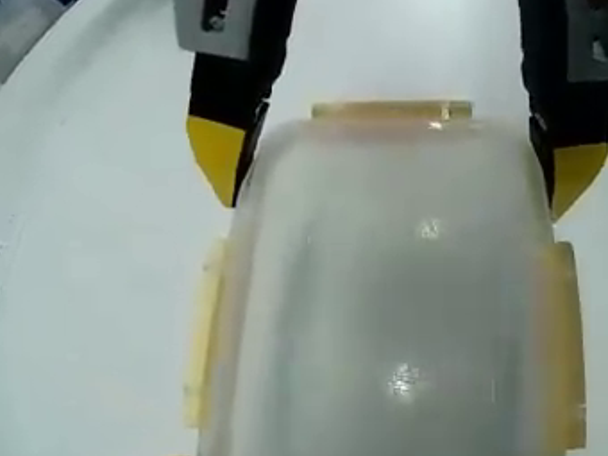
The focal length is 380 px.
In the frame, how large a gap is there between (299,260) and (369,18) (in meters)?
0.261

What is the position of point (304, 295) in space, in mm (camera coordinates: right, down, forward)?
(0, 24, 132)

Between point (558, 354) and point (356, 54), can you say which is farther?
point (356, 54)

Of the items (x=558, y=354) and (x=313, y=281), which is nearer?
(x=558, y=354)

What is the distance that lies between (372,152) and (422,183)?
2.4cm

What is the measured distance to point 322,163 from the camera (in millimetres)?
151

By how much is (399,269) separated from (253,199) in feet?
0.208

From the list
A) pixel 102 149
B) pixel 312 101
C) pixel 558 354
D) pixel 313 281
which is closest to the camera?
pixel 558 354

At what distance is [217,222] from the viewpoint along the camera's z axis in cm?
22.4

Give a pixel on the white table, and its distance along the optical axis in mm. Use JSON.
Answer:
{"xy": [65, 244], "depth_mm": 267}

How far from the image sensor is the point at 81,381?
0.203m

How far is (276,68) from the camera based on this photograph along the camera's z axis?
103mm

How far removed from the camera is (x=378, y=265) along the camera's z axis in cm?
13.3

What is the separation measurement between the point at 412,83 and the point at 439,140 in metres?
0.118

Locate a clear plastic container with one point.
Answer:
(387, 369)

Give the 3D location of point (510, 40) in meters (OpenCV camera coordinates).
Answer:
(0.155, -0.162, 0.249)

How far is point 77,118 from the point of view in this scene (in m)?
0.366

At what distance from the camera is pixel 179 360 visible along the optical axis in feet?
0.620

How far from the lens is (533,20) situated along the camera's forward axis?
0.073m
